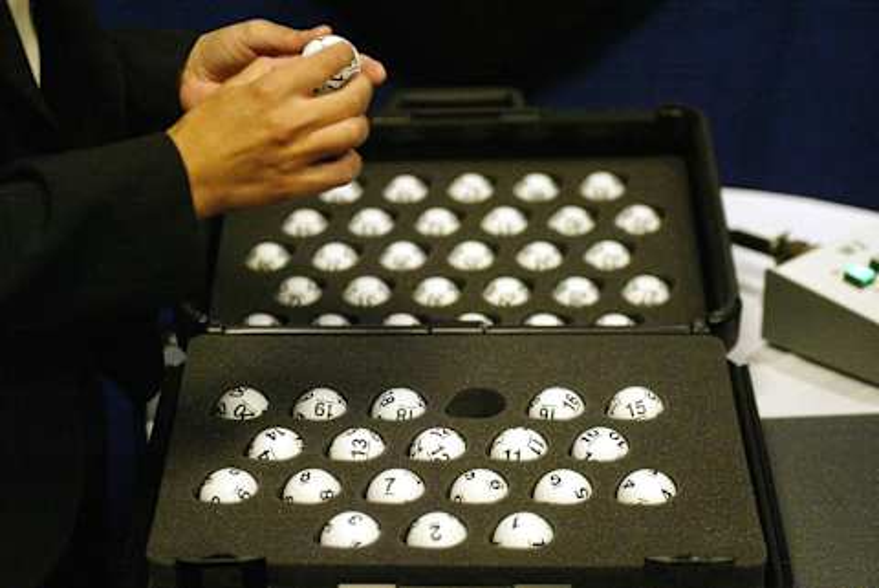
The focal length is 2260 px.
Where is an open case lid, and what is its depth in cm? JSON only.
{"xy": [508, 154], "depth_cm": 188.4}
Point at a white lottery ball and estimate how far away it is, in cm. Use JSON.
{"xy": [647, 488], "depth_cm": 147.4}
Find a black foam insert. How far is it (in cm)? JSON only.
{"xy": [440, 381], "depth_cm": 158.2}
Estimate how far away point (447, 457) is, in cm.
152.2
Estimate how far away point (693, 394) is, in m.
1.557
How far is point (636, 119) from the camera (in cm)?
185.1
